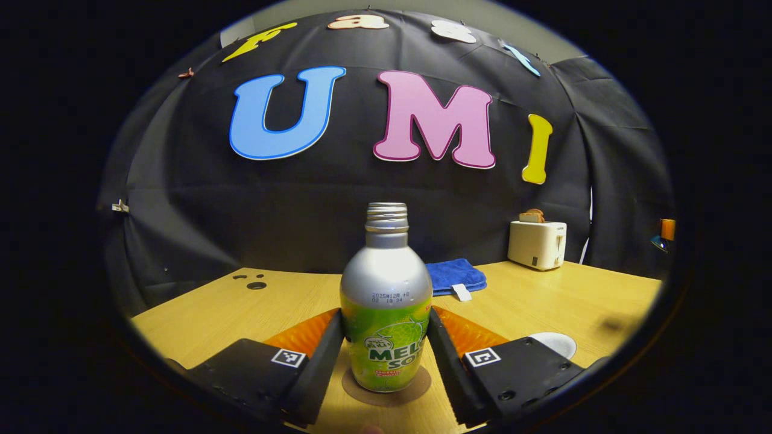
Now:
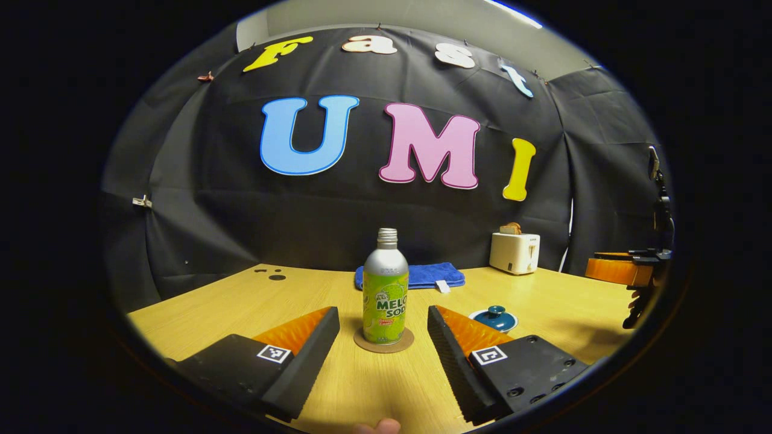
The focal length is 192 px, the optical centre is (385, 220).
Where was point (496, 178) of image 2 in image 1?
[514, 157]
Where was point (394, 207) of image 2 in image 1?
[394, 192]
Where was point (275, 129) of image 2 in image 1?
[247, 109]
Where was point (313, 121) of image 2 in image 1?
[291, 96]
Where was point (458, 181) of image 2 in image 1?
[472, 159]
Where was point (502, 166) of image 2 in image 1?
[519, 143]
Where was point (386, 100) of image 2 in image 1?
[378, 69]
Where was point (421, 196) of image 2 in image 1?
[428, 178]
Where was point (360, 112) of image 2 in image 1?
[348, 82]
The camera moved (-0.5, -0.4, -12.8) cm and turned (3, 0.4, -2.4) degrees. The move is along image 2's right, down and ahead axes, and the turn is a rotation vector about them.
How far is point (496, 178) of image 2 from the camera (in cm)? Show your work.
In image 1: (514, 157)
Lens distortion: too large to triangulate
Depth ≈ 62.6 cm
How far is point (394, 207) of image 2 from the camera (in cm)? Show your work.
In image 1: (394, 192)
Lens distortion: small
Corrected for the turn = (394, 192) rotated by (-3, -0.4, 2.4) degrees = (394, 203)
Parallax in y = 203 - 207 = -4 px, too small to triangulate
Depth ≈ 59.8 cm
